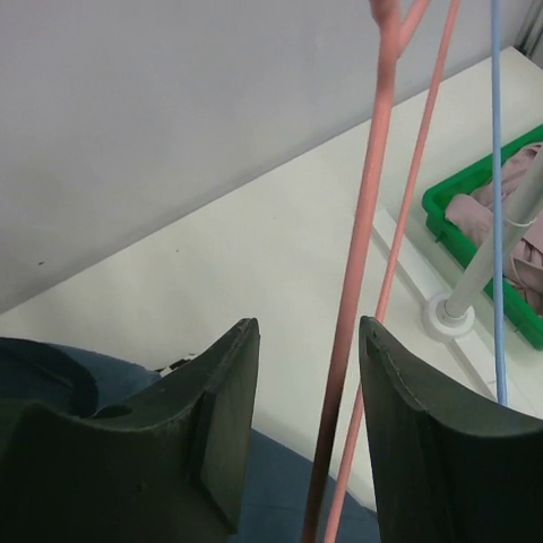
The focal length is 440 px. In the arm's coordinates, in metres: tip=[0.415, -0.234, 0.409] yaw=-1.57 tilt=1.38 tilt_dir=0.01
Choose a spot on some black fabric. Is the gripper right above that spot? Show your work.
Black fabric: pixel (8, 368)
Going straight down, the gripper lands at: (324, 459)
Offset right in the picture: about -0.229 m
Offset up in the picture: about 0.037 m
Picture right, in the arm's axes = (cos(yaw), sin(yaw)) = (cos(-1.57), sin(-1.57)) = (0.001, -1.000)
Picture up, in the arm's axes = (-sin(yaw), cos(yaw)) = (1.000, 0.001)
Move = offset right * picture right + offset up * picture up = -0.229 * (0.001, -1.000) + 0.037 * (1.000, 0.001) = (0.037, 0.229) m
Goal = tip + move = (0.415, -0.234) + (0.037, 0.229) = (0.452, -0.005) m
Length of the move = sqrt(0.037^2 + 0.229^2) = 0.232 m
Lined up (within 0.02 m)? 0.232 >= 0.02, so no
